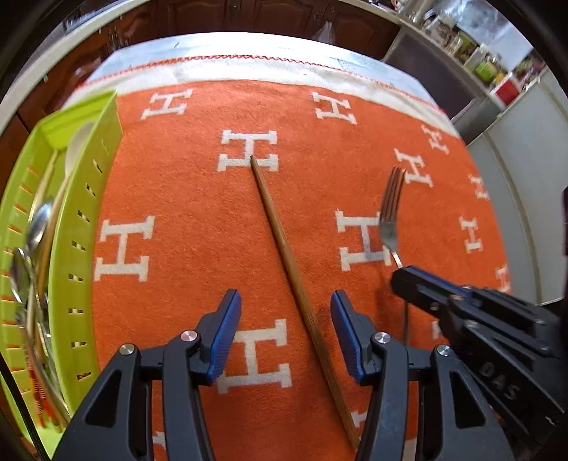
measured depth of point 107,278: 11.1 centimeters
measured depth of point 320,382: 11.9 centimeters
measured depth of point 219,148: 15.6 centimeters
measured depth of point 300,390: 11.5 centimeters
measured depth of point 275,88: 19.4 centimeters
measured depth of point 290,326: 12.8 centimeters
